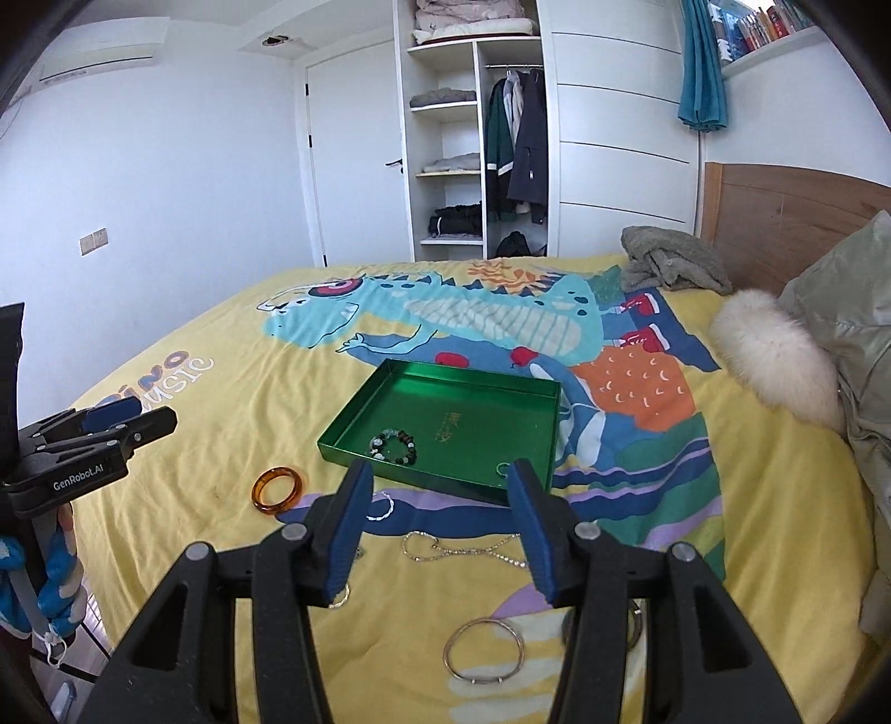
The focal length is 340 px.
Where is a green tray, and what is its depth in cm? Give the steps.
Position in the image: (468, 421)
Edges: (336, 416), (555, 446)
Span in the image = sqrt((555 - 336)**2 + (446 - 416)**2) = 221 px
True span ~ 31.4 cm
Distance = focal length * true span / span in the image = 340 * 31.4 / 221 = 48.3 cm
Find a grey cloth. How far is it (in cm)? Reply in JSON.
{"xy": [437, 96], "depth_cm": 130.2}
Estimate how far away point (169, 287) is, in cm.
143.8
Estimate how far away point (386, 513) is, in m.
0.37
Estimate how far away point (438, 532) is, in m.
0.35
